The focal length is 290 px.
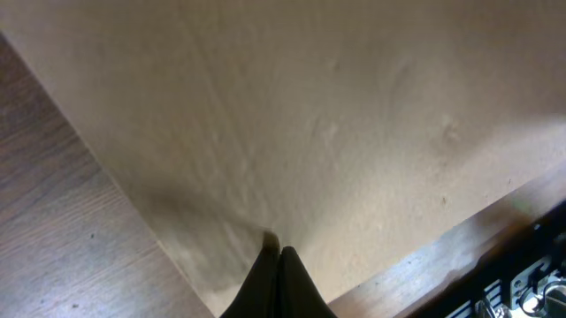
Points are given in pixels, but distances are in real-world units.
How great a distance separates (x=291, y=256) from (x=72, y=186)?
144 millimetres

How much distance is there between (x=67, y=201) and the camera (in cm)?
16.1

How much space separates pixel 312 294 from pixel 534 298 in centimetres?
44.9

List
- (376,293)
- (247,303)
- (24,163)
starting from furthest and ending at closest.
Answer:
(376,293) → (24,163) → (247,303)

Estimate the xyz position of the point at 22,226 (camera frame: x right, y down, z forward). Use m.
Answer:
(-0.145, 0.037, 0.158)

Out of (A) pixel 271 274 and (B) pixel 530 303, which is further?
(B) pixel 530 303

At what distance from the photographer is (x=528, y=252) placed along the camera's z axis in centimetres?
34.1

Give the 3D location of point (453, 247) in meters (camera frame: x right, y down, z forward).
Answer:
(0.184, 0.096, 0.309)

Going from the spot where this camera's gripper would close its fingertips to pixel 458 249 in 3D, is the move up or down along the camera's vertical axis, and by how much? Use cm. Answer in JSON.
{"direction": "down", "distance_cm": 6.6}

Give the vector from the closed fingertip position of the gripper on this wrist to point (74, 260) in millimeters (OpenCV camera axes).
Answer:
(-127, 28, 78)

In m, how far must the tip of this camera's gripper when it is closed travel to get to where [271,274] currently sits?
0.02

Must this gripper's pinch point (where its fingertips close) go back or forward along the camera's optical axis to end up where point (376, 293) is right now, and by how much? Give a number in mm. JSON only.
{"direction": "forward", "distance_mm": 195}

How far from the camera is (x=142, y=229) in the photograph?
18.2 cm

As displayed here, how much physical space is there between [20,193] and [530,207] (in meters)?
0.47

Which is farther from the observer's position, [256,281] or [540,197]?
[540,197]

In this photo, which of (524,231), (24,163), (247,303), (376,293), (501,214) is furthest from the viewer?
(524,231)

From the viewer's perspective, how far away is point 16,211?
154 millimetres

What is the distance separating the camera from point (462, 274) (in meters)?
0.34

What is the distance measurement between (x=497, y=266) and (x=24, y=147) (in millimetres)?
457

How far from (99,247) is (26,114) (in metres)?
0.09

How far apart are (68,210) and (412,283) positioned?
316mm

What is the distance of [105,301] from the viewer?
19.0 cm

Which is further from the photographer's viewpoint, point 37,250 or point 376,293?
point 376,293

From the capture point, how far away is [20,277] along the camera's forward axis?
167mm

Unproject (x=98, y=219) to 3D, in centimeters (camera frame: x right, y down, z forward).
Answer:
(-11.1, 3.6, 17.0)

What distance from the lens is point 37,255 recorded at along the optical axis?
0.543 ft

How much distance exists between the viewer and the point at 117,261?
7.23 inches
